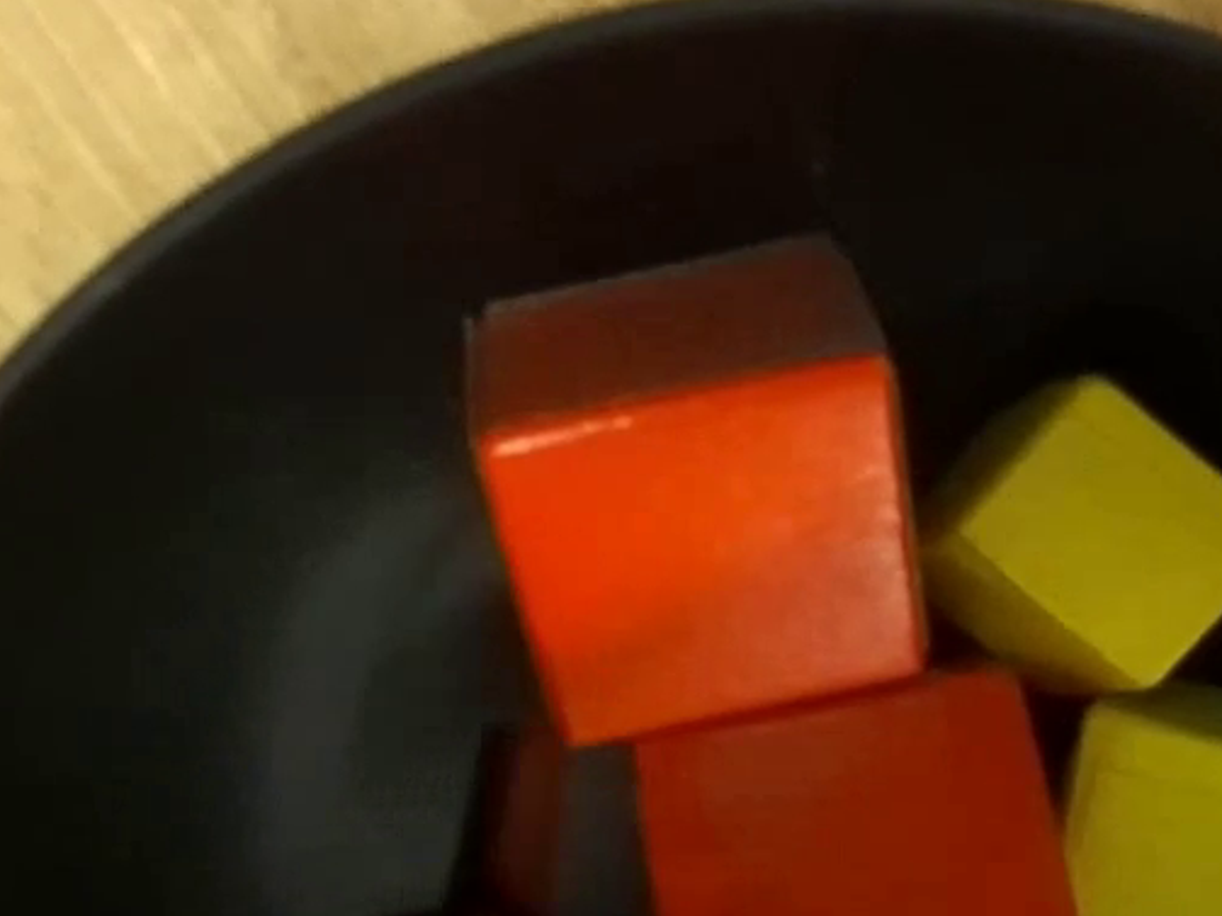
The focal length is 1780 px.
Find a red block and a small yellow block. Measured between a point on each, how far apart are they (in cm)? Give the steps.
Red block: at (853, 846), depth ≈ 17.3 cm
Small yellow block: at (1101, 543), depth ≈ 17.7 cm
Offset across the image ≈ 3.9 cm
Depth offset = 17.7 - 17.3 = 0.4 cm
Straight-line distance = sqrt(offset across the image^2 + depth offset^2) = sqrt(3.9^2 + 0.4^2) = 3.9 cm
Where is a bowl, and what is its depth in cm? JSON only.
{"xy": [173, 657], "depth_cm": 17.3}
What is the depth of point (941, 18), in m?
0.120
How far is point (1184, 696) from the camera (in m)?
0.190
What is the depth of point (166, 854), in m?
0.182
